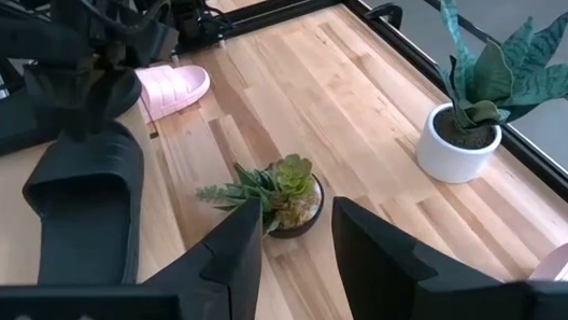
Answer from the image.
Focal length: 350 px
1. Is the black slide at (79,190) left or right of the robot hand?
left
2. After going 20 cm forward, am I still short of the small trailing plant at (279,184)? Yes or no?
yes
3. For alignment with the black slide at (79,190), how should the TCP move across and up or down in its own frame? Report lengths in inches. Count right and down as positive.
[-8.6, 4.6]
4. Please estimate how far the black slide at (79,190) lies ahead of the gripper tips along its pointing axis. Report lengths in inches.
9.6
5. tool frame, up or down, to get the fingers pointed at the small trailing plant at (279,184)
down
